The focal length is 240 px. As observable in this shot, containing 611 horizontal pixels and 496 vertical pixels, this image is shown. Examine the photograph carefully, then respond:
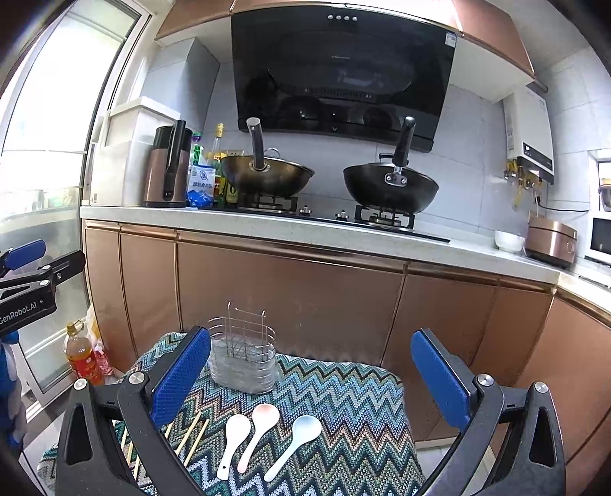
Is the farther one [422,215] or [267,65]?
[422,215]

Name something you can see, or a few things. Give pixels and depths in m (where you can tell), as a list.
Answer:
- zigzag cloth [343, 396]: 0.433 m
- bottle [82, 358]
- wire utensil holder [242, 360]

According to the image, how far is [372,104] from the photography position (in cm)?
79.0

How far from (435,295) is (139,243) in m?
0.812

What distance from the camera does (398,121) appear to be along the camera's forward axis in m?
0.832

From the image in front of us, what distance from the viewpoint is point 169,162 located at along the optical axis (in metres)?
0.526

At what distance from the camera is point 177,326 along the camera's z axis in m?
0.603

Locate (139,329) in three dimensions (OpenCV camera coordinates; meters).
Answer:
(-0.598, 0.240, 0.633)

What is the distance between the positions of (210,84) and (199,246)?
102.3 cm

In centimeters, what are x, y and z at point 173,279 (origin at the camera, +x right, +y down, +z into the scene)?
(-38.0, 5.4, 56.8)

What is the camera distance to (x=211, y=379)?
0.435 meters

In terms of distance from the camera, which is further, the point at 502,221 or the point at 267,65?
the point at 502,221

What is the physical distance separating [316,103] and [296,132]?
191mm

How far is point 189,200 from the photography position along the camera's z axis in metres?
0.716

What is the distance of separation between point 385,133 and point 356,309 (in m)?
0.797

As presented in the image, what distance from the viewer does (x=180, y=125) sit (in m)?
0.505

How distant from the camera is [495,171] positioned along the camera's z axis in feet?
2.951

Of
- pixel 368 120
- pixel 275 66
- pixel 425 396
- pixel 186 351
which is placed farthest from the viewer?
pixel 368 120
